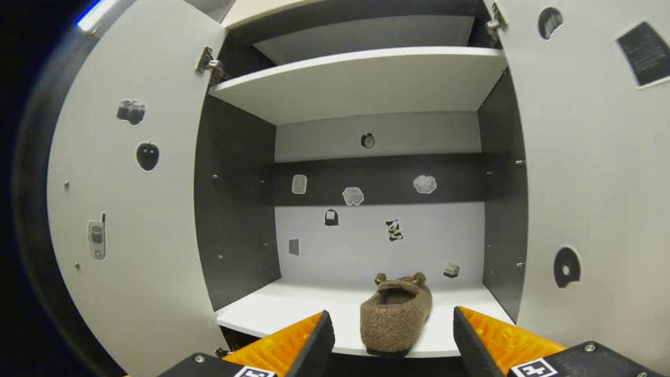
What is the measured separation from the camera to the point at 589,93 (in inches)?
3.69

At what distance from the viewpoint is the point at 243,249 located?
49.5cm

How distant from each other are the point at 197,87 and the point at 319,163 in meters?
0.35

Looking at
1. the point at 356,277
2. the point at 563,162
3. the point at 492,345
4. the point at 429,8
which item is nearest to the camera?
the point at 492,345

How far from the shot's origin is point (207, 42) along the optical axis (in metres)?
0.34

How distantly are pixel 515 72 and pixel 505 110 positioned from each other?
11.0cm

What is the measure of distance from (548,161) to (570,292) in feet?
0.46

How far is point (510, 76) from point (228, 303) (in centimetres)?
64.4

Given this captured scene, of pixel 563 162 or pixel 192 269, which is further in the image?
pixel 192 269

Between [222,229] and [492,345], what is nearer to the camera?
[492,345]

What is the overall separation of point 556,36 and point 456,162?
43.8cm

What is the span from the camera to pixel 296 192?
62.8 cm

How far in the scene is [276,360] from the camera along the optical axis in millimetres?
90

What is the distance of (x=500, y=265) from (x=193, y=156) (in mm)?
567

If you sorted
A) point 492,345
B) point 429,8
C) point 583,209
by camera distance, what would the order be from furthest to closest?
point 429,8, point 583,209, point 492,345

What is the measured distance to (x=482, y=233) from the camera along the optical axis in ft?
1.65

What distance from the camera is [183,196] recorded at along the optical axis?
0.34 metres

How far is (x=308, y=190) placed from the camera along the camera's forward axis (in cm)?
61.9

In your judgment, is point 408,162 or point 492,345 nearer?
point 492,345

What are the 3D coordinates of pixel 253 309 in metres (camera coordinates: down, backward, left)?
(0.256, -0.418, 0.167)

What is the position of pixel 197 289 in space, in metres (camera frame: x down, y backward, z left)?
(0.179, -0.339, 0.234)

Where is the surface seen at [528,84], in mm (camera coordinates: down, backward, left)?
(-128, -186, -193)

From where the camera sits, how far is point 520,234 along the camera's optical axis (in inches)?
10.63
